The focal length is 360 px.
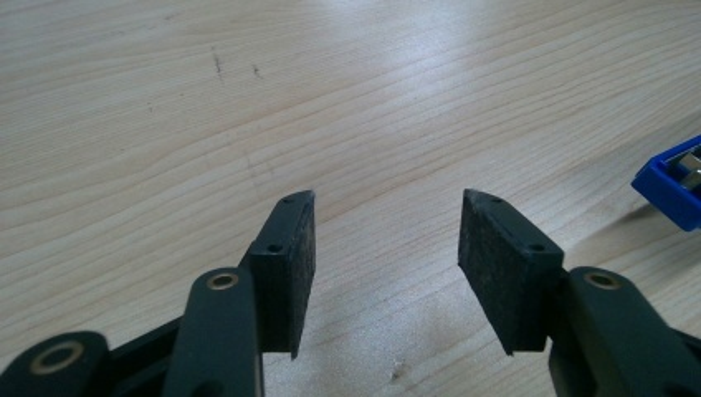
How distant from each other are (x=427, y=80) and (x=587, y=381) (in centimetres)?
17.5

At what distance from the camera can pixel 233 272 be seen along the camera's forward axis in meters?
0.072

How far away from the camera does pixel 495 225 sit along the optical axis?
81mm

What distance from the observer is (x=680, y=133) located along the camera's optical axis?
171mm

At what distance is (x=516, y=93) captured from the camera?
0.194 meters

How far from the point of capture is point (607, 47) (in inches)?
8.31

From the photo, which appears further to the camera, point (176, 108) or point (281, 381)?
point (176, 108)

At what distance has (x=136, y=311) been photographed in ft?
0.449

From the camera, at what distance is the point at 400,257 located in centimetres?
14.4

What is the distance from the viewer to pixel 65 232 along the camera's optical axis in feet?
0.521

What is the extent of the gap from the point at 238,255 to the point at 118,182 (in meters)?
0.078

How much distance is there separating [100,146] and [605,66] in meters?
0.281

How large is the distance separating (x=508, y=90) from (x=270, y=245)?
6.79 inches

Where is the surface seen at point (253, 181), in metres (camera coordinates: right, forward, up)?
(-0.046, 0.169, 0.008)

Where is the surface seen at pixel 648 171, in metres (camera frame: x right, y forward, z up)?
(0.098, 0.117, 0.009)

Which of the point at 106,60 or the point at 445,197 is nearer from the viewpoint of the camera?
the point at 445,197

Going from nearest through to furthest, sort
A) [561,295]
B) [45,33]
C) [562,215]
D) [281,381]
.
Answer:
[561,295] < [281,381] < [562,215] < [45,33]

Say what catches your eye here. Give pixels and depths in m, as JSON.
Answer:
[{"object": "stapler", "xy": [673, 187], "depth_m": 0.112}]
